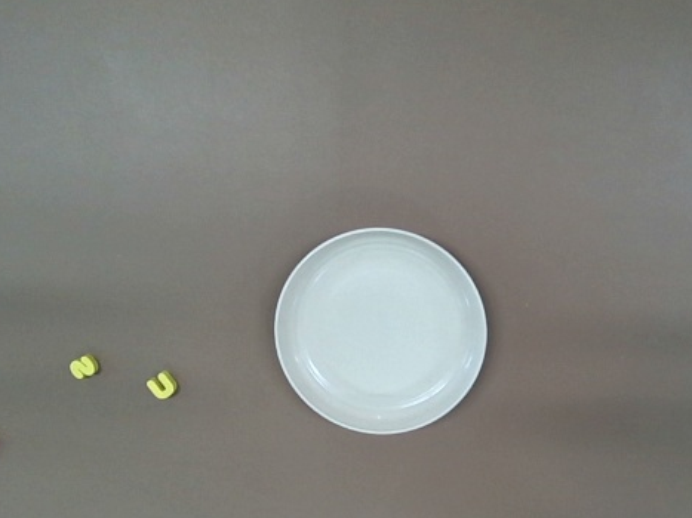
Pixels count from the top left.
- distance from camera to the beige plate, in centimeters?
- 55.7 centimetres
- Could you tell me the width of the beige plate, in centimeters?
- 20.0 centimetres
